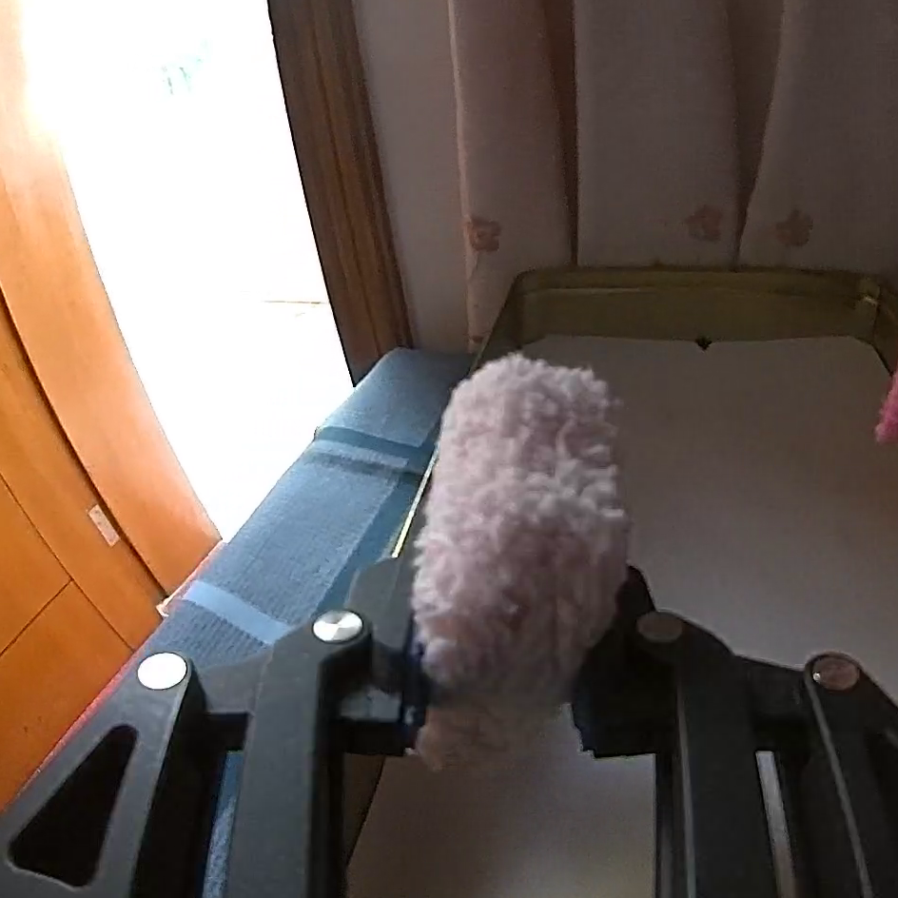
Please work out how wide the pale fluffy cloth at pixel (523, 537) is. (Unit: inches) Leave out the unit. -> 1.1
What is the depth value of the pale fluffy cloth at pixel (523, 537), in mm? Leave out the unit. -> 71
